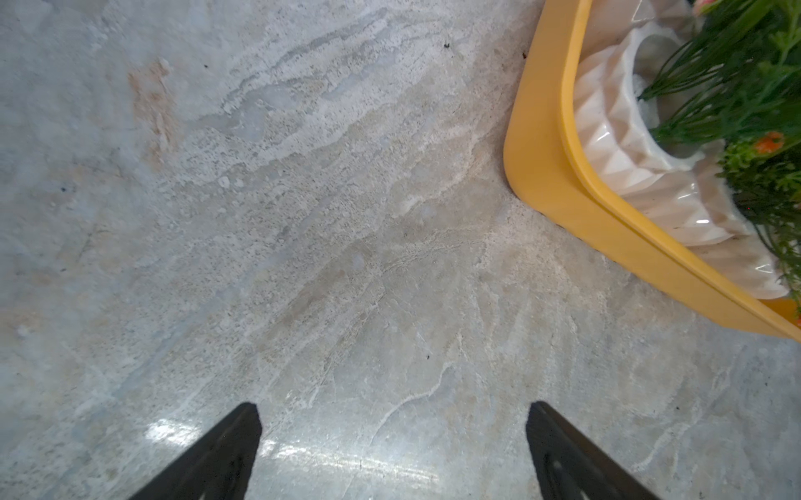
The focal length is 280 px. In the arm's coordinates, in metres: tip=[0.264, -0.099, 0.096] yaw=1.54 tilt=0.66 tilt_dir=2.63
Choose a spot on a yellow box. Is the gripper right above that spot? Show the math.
Yellow box: pixel (555, 181)
Going straight down, the gripper lands at: (349, 356)
Error right in the picture: about 0.116 m
Error up in the picture: about 0.100 m
Picture right, in the arm's axes = (cos(yaw), sin(yaw)) = (cos(1.54), sin(1.54)) = (0.031, 1.000)
Picture up, in the arm's axes = (-sin(yaw), cos(yaw)) = (-1.000, 0.031)
Move = error right * picture right + error up * picture up = 0.116 * (0.031, 1.000) + 0.100 * (-1.000, 0.031) = (-0.096, 0.119) m
New position = tip + move = (0.264, -0.099) + (-0.096, 0.119) = (0.168, 0.020) m
Distance to move = sqrt((-0.096)^2 + 0.119^2) = 0.153 m
Lined up (within 0.02 m)? 0.153 >= 0.02, so no
